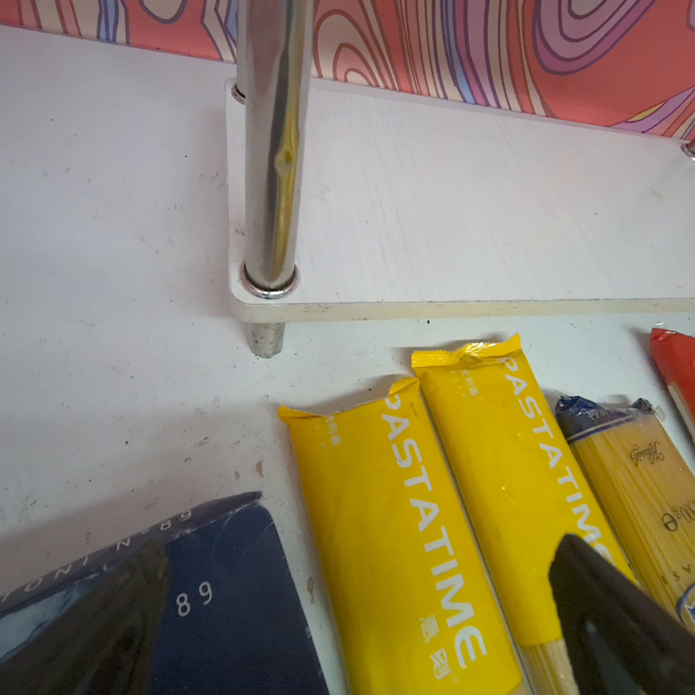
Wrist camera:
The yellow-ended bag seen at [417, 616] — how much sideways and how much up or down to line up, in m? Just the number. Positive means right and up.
(+0.029, -0.099)
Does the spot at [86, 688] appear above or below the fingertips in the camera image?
Below.
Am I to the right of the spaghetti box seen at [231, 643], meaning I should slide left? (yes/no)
Yes.
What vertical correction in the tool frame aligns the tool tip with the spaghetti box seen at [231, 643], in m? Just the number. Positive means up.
-0.056
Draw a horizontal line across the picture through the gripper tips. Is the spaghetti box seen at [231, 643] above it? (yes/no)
No.
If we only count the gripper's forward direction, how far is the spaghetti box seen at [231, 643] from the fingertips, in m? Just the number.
0.014
